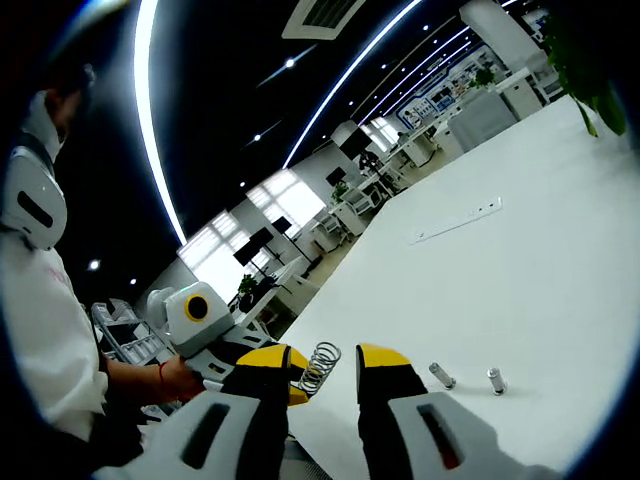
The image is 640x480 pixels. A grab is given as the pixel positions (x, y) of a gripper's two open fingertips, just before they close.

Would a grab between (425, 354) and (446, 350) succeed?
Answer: No

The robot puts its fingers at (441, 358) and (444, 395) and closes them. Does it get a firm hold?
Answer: Yes

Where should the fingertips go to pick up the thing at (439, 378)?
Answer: [[431, 378], [454, 375]]

